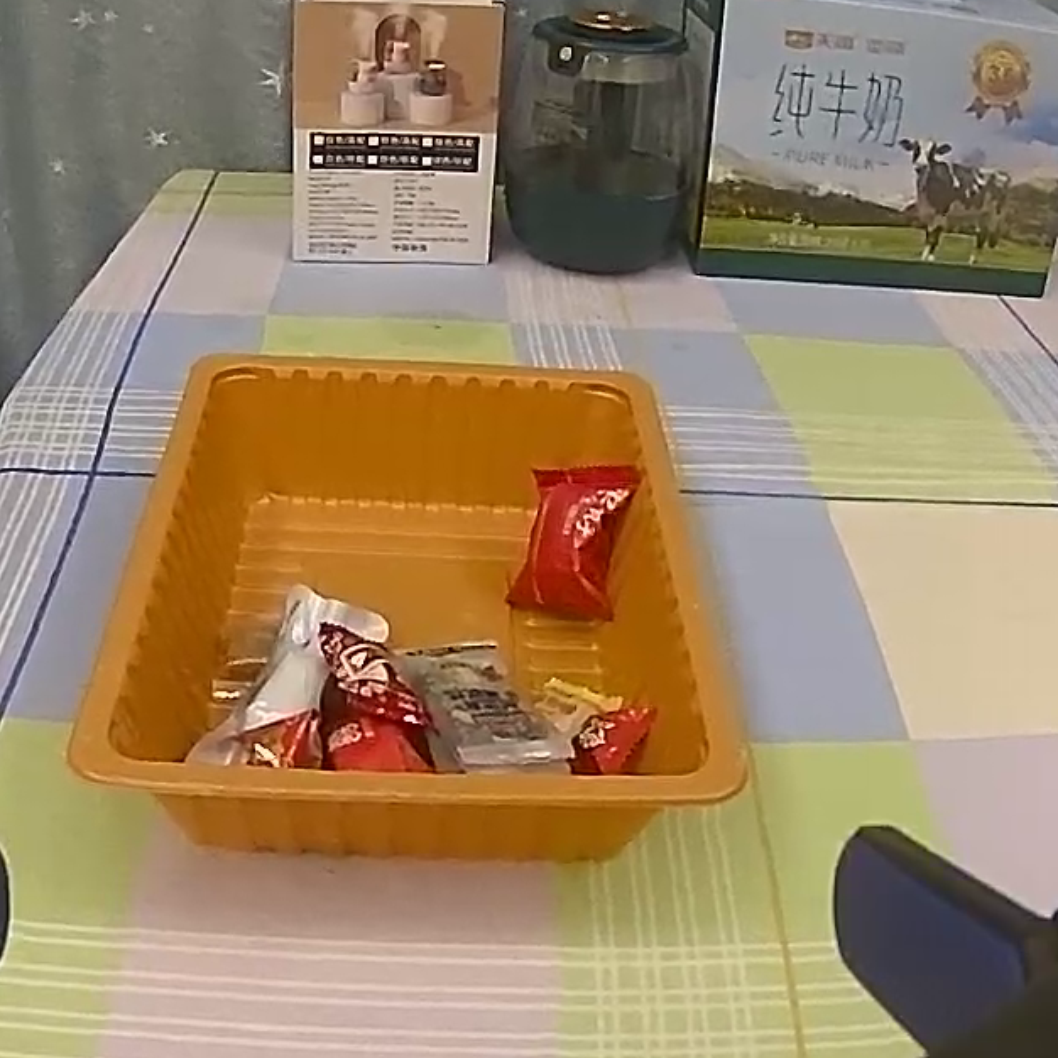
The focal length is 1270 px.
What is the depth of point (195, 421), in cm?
54.1
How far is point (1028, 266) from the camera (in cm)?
83.0
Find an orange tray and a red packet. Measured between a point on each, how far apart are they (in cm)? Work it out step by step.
Orange tray: at (376, 487), depth ≈ 60.3 cm
Red packet: at (583, 502), depth ≈ 53.0 cm
Offset across the image ≈ 9.1 cm
Depth offset = 60.3 − 53.0 = 7.3 cm
Total distance = √(offset across the image² + depth offset²) = √(9.1² + 7.3²) = 11.7 cm
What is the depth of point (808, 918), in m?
0.415
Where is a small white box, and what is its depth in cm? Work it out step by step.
Pixel: (394, 59)
Edge pixels: (293, 111), (499, 117)
Size in the image = √((499 − 293)² + (117 − 111)²) = 206 px
True size ≈ 13.2 cm
Depth = focal length × true size / size in the image = 1270 × 13.2 / 206 = 81.4 cm
